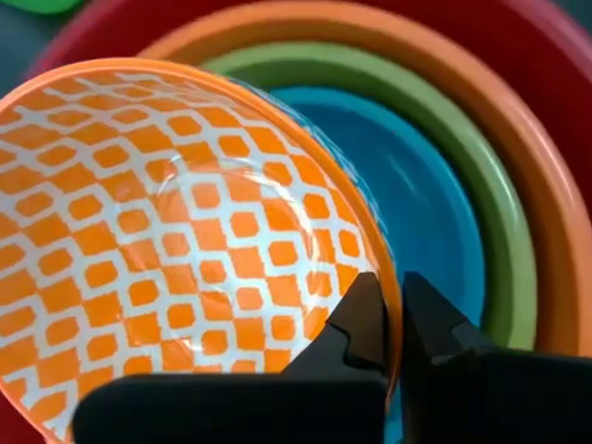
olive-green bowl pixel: (476,173)
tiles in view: N
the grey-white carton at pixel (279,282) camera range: Not in this picture
